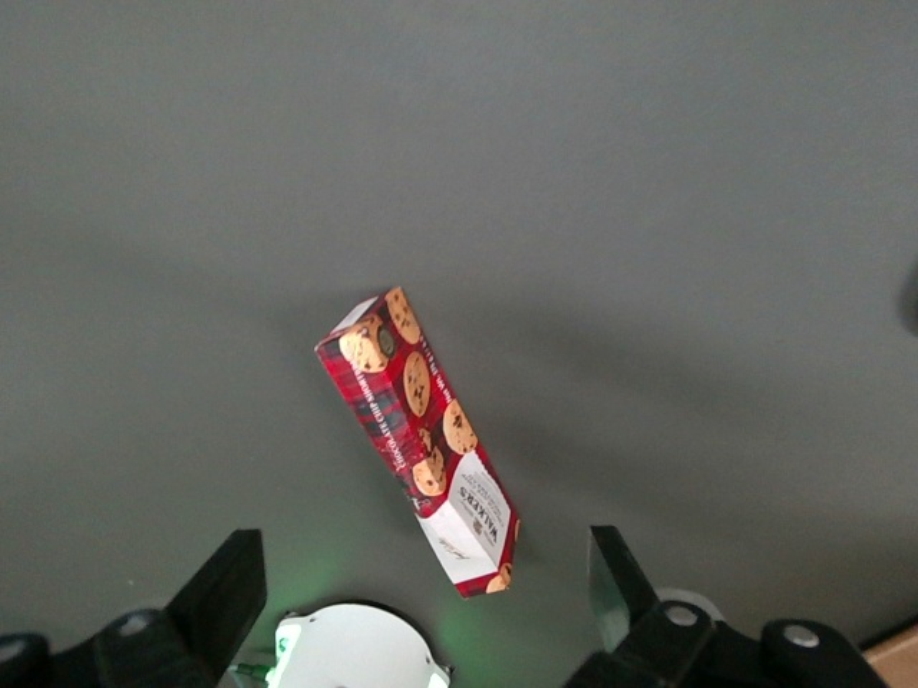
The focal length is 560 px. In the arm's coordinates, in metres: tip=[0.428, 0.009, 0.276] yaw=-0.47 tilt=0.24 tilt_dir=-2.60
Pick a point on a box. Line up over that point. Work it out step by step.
Box: at (422, 437)
Spot straight below the gripper: (491, 288)
Gap right in the picture ~ -0.045 m
Gap up in the picture ~ -0.097 m
Picture right, in the arm's axes = (cos(yaw), sin(yaw)) = (cos(-0.47), sin(-0.47)) = (0.892, -0.453)
Picture up, in the arm's axes = (-sin(yaw), cos(yaw)) = (0.453, 0.892)
Move = gap right * picture right + gap up * picture up = -0.045 * (0.892, -0.453) + (-0.097) * (0.453, 0.892) = (-0.084, -0.066) m
Goal = tip + move = (0.428, 0.009) + (-0.084, -0.066) = (0.344, -0.057) m
Distance to move = sqrt((-0.084)**2 + (-0.066)**2) = 0.107 m
Lined up to begin with (within 0.02 m)? 0.107 >= 0.02, so no
